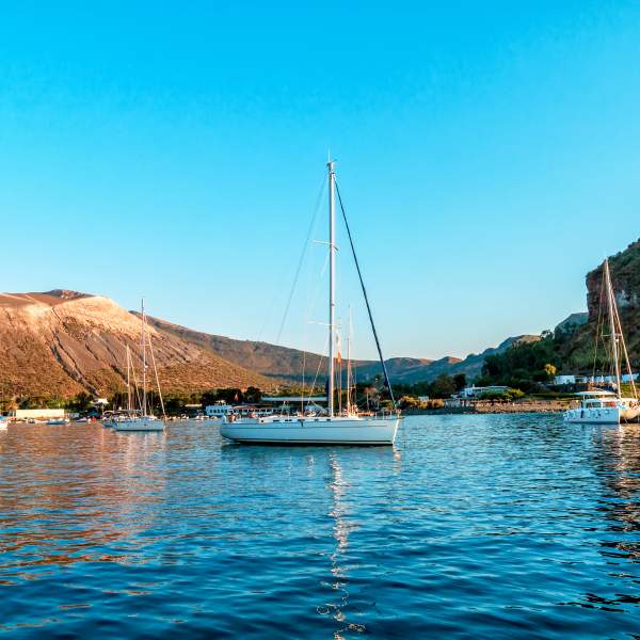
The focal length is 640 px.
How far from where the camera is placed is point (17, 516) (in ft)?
78.8

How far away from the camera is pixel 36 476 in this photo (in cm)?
3850

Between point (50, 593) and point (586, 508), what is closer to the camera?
point (50, 593)

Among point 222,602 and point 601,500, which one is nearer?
point 222,602

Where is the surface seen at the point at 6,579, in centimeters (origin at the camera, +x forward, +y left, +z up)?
(1541, 756, -627)

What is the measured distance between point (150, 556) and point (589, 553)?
39.0 feet

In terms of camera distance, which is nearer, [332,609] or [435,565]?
[332,609]

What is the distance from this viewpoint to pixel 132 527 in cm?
2148

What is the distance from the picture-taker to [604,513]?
22.8 meters

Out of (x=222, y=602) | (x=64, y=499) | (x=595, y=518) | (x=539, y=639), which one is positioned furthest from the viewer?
(x=64, y=499)

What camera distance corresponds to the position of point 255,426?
5612 centimetres

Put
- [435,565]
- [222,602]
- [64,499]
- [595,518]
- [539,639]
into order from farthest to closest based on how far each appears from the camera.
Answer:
[64,499], [595,518], [435,565], [222,602], [539,639]

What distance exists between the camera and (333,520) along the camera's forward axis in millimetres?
22344

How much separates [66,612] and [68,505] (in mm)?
14765

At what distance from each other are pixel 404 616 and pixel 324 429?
1580 inches

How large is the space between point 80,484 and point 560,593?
27079 millimetres

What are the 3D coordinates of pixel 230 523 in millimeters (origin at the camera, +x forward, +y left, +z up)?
(22000, 3070, -7003)

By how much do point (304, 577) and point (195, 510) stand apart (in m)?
10.7

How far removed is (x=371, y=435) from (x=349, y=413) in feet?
13.9

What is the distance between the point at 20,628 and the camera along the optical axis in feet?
39.7

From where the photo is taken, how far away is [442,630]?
1170 cm

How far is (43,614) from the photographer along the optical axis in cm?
1292

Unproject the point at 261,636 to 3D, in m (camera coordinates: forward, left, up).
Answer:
(11.54, 1.05, -5.72)
